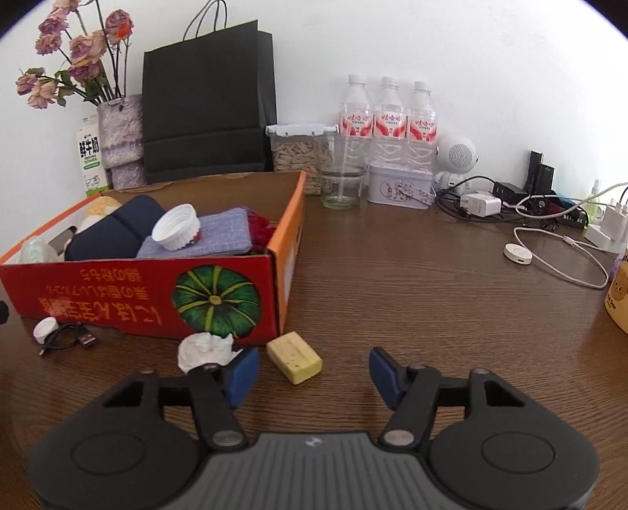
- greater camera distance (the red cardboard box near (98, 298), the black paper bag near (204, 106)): the black paper bag
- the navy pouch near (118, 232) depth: 22.4 cm
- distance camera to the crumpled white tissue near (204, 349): 16.4 cm
